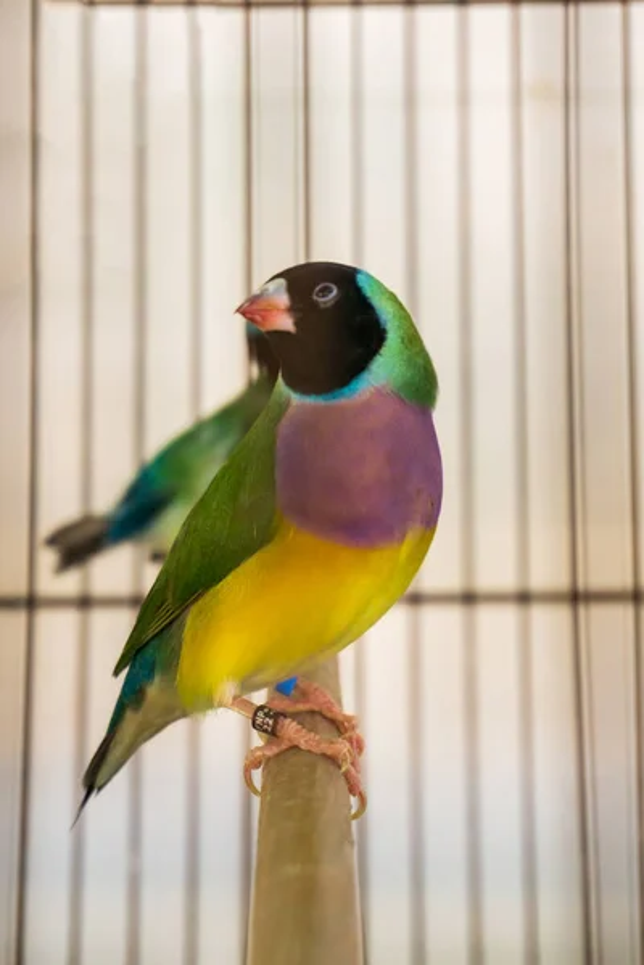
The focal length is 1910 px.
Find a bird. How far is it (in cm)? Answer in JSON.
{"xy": [292, 528], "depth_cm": 38.6}
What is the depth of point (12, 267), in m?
0.551
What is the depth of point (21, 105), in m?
0.549
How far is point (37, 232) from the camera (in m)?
0.562
